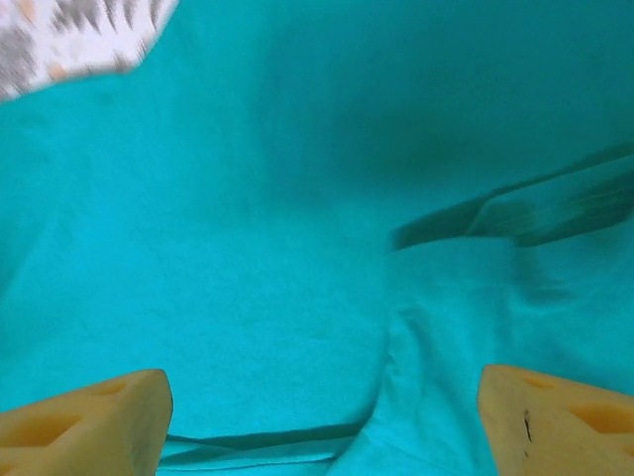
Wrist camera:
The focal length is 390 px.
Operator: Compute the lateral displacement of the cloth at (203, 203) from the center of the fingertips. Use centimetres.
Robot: Best guess: 6.2 centimetres left.
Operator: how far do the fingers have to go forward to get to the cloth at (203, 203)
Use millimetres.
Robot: 124 millimetres in the pointing direction.
